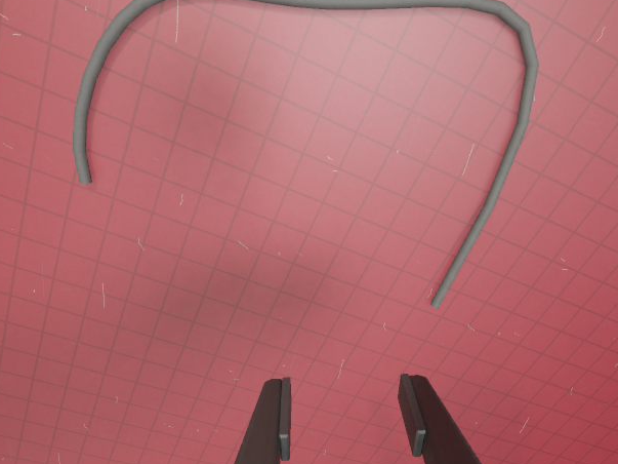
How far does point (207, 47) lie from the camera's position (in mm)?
171

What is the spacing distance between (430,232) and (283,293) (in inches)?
3.60

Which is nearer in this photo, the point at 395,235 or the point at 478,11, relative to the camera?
the point at 478,11

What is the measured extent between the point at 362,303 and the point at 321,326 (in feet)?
0.098

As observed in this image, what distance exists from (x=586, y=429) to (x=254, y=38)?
352mm

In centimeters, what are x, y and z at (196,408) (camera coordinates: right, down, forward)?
(-7.6, 12.0, 26.2)

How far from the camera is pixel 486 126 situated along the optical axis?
190 millimetres

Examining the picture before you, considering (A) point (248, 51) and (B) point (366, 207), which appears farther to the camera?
(B) point (366, 207)

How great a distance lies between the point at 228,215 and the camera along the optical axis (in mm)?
204

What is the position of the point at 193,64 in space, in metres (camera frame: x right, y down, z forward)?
(-0.052, -0.075, 0.173)

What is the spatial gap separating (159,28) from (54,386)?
0.227 meters

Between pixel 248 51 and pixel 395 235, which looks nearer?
pixel 248 51

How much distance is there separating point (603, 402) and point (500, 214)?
18.5 centimetres

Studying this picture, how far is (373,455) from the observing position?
0.951 feet

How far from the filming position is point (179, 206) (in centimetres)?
20.1

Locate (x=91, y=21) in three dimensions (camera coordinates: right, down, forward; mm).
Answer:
(-93, -90, 165)

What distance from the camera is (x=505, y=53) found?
0.578ft

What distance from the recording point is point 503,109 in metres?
0.187

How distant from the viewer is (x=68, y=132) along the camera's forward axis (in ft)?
0.604

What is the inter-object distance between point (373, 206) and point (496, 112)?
0.248 feet

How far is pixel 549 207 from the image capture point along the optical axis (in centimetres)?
21.0
